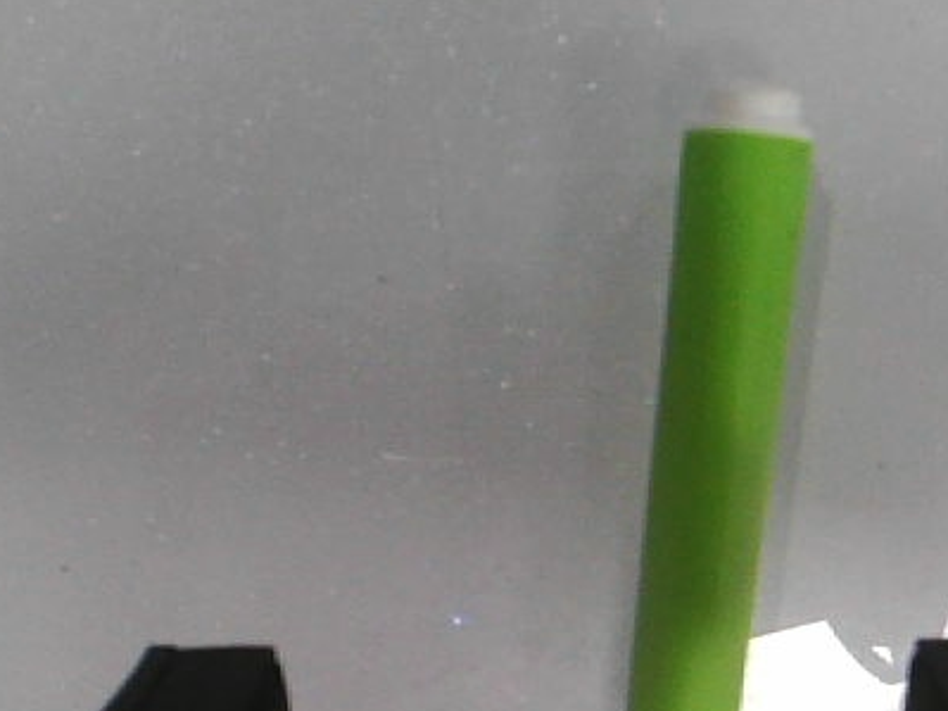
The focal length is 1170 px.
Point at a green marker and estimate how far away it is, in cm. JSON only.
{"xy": [744, 181], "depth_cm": 13.5}
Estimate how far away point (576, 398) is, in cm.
15.7
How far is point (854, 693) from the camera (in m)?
0.16
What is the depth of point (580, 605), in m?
0.16
